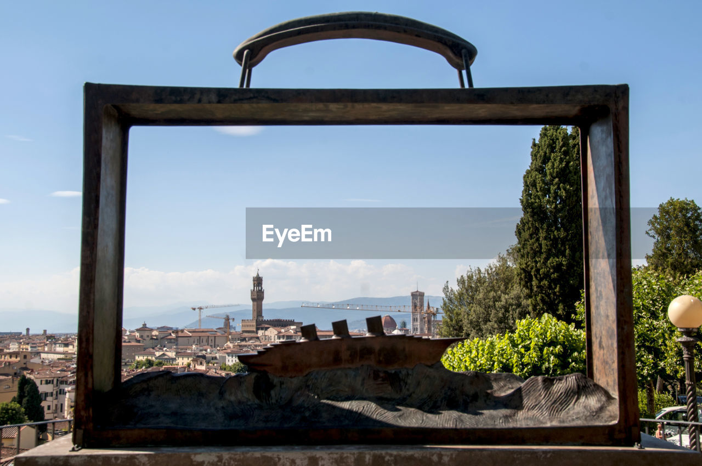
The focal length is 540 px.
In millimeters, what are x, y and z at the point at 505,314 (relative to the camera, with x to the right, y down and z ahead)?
(6207, 3297, 21625)

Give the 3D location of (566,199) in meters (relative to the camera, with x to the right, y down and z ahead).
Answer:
(6.98, -1.08, 17.44)

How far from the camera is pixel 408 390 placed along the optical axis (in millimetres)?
4027

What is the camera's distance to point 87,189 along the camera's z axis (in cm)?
386

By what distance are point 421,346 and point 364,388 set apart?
547mm

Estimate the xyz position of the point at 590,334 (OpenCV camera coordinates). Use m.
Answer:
(1.97, 0.84, 4.42)

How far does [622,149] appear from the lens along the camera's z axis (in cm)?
396

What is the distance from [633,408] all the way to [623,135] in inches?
77.9

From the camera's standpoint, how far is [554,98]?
4055mm

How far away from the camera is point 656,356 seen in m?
17.2

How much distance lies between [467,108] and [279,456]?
287cm

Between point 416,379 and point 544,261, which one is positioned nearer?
point 416,379

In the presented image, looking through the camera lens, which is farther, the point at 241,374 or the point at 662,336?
the point at 662,336

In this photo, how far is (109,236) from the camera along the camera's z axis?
13.7 feet

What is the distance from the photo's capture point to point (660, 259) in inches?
1142

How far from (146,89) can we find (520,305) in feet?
64.2

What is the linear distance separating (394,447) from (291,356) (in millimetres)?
1007

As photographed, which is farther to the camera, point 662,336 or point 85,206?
point 662,336

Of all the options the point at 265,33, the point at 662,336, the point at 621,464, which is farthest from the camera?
the point at 662,336

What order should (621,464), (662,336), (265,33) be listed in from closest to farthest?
(621,464)
(265,33)
(662,336)

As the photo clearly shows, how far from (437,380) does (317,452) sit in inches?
41.8

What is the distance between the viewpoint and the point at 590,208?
4.41 m

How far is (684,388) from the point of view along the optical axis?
2050 cm
